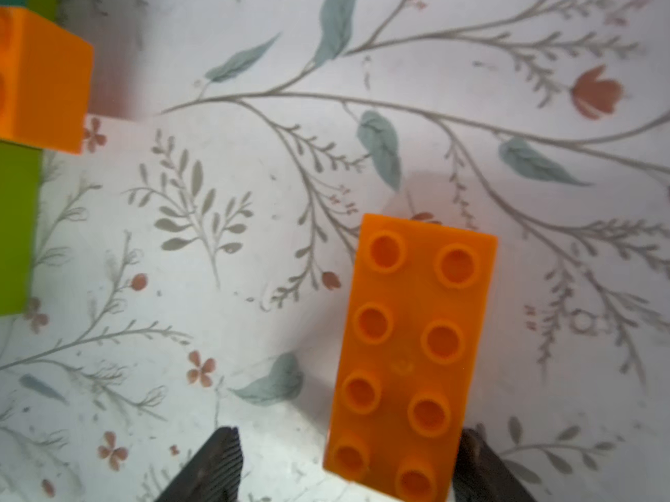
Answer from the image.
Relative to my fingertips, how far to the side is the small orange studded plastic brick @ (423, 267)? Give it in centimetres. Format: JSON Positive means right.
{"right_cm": 1.7}

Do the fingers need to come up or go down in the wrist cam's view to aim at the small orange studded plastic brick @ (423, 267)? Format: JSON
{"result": "up"}

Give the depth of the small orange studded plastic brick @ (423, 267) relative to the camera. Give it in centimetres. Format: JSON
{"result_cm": 7.7}

